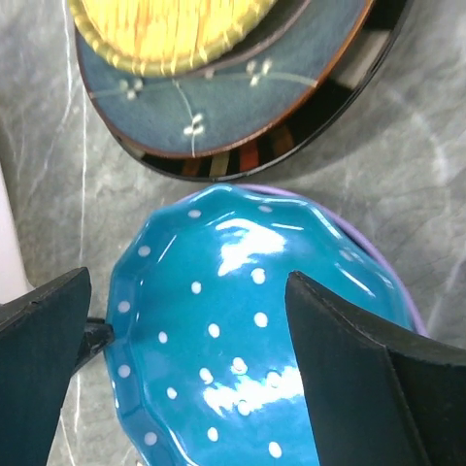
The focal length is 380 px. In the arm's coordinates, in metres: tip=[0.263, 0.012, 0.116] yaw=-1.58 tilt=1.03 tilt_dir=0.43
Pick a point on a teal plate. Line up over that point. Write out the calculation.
Teal plate: at (205, 376)
Where the gripper would land: (267, 266)
Offset right in the picture ≈ -0.043 m
Offset up in the picture ≈ -0.070 m
Picture right, in the arm's axes = (cos(yaw), sin(yaw)) = (cos(-1.58), sin(-1.58)) = (-0.009, -1.000)
Picture up, in the arm's axes = (-sin(yaw), cos(yaw)) = (1.000, -0.009)
Move = offset right × picture right + offset up × picture up = -0.043 × (-0.009, -1.000) + (-0.070) × (1.000, -0.009) = (-0.070, 0.044) m
Goal = tip + move = (0.263, 0.012) + (-0.070, 0.044) = (0.193, 0.056) m
Length of the move = √((-0.070)² + 0.044²) = 0.083 m
Lined up before moving (within 0.02 m)? 0.083 ≥ 0.02, so no
